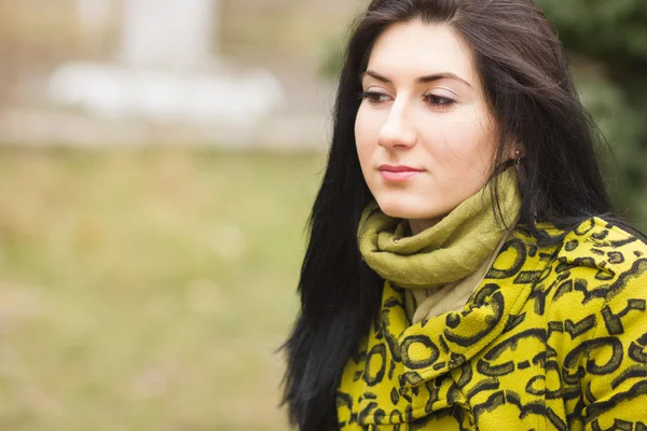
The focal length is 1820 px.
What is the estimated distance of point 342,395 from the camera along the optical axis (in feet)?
15.5

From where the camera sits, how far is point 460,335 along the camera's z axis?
153 inches

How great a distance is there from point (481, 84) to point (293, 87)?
73.4ft

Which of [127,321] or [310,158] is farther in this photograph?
[310,158]

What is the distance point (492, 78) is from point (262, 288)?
931 cm

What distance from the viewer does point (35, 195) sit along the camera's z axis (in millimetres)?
16574

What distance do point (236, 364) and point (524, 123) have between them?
22.6ft

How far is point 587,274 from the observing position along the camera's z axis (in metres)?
3.76

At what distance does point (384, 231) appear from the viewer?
4472 mm

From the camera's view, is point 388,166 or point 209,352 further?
point 209,352

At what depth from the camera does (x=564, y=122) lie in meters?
4.09

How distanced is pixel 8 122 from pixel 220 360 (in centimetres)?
1064

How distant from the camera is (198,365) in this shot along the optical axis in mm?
10722

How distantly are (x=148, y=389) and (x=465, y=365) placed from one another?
6.24 metres

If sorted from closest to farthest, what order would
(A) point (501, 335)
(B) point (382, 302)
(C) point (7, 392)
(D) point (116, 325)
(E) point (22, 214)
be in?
(A) point (501, 335) → (B) point (382, 302) → (C) point (7, 392) → (D) point (116, 325) → (E) point (22, 214)

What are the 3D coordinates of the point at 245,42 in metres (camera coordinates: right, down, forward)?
(-1.45, -3.20, 33.65)

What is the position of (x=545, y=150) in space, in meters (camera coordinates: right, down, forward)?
(0.50, -0.15, 4.12)

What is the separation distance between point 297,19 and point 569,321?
103ft

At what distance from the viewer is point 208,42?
1048 inches

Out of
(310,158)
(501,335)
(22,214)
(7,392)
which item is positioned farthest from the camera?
(310,158)

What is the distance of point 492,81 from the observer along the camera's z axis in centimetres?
397

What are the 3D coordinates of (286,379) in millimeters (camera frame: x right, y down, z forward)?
(-108, 478, 5291)

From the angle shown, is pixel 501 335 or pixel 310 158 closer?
pixel 501 335
